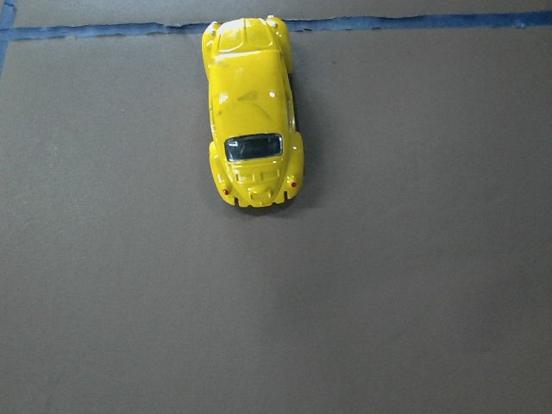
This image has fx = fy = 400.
What's the z-distance of the spot at [253, 56] from the camera?

roughly 0.201 m

Determine the distance from the spot at [181, 183] to the spot at [253, 56].

roughly 0.075 m

How far does the spot at [56, 332] lie from the point of view of this shot?

roughly 0.193 m

